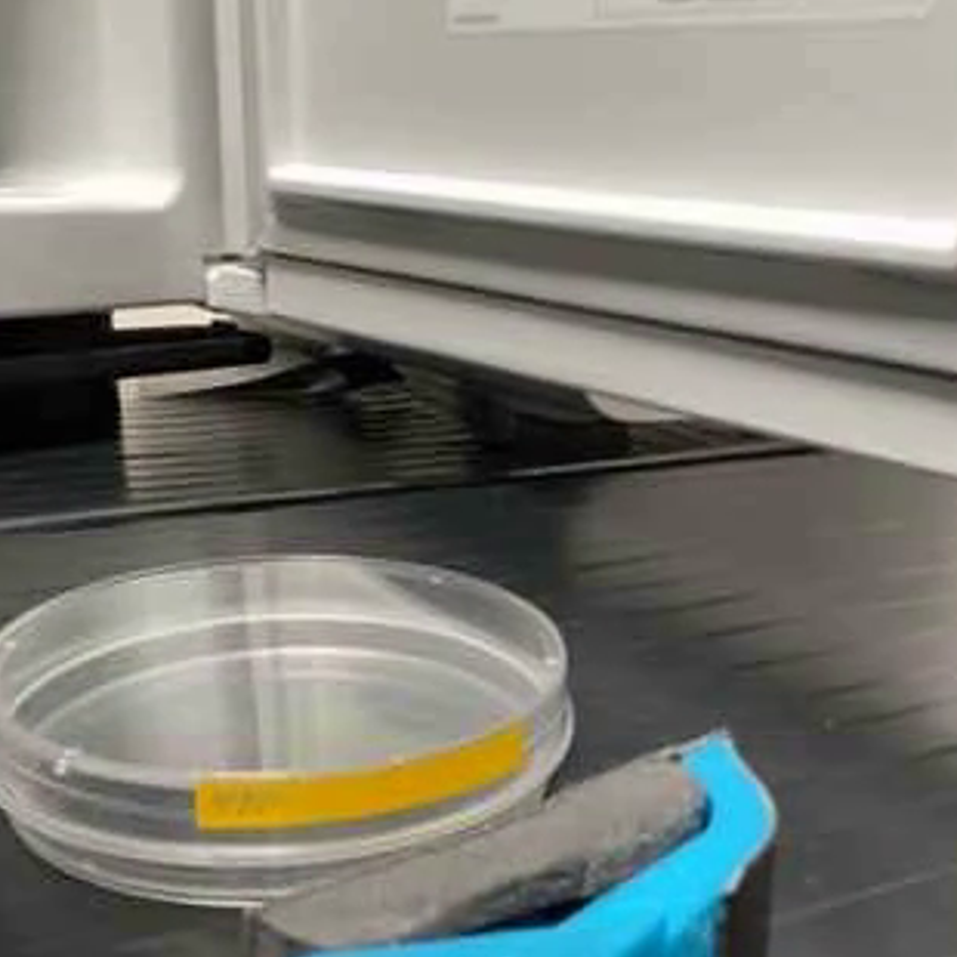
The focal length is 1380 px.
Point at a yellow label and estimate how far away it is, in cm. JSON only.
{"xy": [233, 804], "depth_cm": 19.5}
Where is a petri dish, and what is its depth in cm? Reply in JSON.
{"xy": [239, 730], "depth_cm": 24.5}
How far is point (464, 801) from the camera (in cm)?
21.3
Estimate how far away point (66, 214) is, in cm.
48.7
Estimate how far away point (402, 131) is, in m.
0.421
